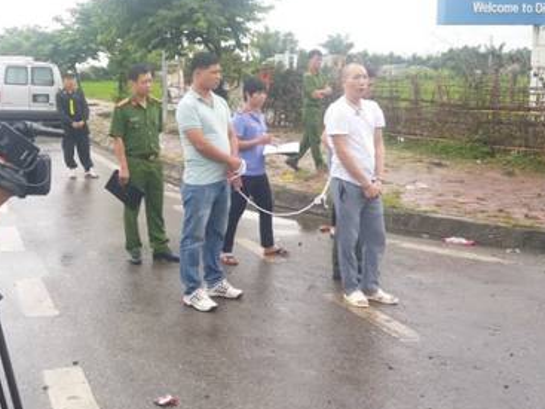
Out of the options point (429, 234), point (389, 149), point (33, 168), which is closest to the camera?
point (33, 168)

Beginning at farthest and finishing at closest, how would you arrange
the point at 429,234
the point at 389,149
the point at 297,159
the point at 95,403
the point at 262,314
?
the point at 389,149
the point at 297,159
the point at 429,234
the point at 262,314
the point at 95,403

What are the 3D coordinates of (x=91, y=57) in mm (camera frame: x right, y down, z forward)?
(-7929, -6440, 34776)

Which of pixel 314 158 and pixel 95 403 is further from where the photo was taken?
pixel 314 158

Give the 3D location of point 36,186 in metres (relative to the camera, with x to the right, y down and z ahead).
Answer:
(-0.66, -0.05, 2.22)

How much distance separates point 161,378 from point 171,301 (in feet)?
5.21

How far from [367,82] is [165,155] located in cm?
964

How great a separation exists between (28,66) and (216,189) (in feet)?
57.4

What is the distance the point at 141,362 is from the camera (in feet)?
15.8

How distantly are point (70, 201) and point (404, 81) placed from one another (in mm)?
8690

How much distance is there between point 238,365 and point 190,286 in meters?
1.22

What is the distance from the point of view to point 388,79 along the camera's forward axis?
17.7 m

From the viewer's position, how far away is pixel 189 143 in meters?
5.89

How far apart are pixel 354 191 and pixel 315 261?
5.69 feet

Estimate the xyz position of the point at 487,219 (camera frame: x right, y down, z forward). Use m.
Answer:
(2.31, 0.16, 8.94)

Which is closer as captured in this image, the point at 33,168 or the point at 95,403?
the point at 33,168

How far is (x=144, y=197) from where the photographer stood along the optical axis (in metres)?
7.40

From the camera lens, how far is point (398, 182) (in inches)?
462

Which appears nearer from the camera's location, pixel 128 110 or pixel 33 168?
pixel 33 168

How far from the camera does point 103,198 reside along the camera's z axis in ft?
36.3

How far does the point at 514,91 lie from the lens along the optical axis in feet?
44.9

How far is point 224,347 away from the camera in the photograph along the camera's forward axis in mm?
5117

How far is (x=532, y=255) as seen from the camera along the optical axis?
321 inches
